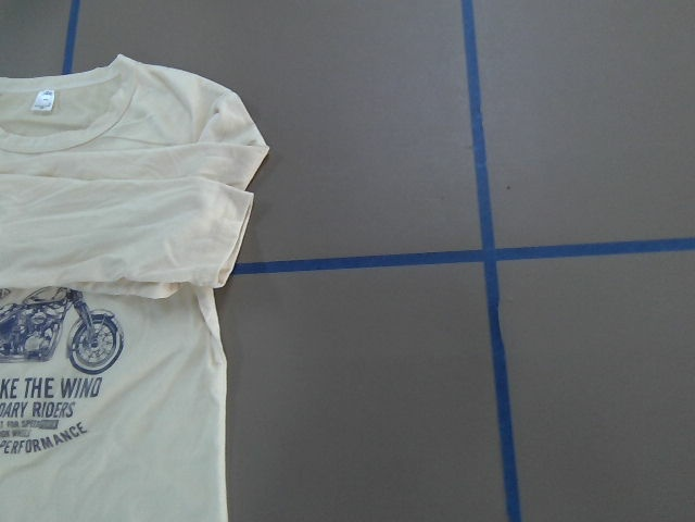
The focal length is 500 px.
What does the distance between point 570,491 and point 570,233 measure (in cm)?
19.2

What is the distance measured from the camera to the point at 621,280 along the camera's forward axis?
15.22 inches

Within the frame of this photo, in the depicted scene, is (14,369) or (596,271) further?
(14,369)

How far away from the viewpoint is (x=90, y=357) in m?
0.427

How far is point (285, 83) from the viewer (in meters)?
0.469

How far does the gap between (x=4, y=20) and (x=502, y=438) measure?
0.640 meters

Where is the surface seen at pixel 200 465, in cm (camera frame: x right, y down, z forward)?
(-11.7, 16.2, 39.4)

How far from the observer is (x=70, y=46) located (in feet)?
1.686

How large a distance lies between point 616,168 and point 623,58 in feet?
0.335

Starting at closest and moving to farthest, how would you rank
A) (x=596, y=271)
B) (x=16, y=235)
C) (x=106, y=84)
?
(x=596, y=271)
(x=16, y=235)
(x=106, y=84)

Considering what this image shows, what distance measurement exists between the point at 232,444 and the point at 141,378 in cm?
9.5

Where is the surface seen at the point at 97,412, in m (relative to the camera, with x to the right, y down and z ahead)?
(-0.208, 0.126, 0.414)

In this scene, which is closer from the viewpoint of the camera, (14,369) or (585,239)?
(585,239)

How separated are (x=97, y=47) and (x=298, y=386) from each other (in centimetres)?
39.8

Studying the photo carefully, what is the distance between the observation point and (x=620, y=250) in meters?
0.392

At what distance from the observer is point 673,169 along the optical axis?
0.401m

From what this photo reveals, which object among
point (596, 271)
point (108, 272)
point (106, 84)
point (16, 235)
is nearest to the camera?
point (596, 271)

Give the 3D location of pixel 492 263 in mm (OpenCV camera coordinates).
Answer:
(115, 3, 403)

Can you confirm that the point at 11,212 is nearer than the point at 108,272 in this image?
No

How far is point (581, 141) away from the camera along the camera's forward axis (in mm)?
417

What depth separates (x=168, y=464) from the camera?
1.303 ft

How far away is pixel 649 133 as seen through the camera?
1.347 feet

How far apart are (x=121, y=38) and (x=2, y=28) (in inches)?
5.60
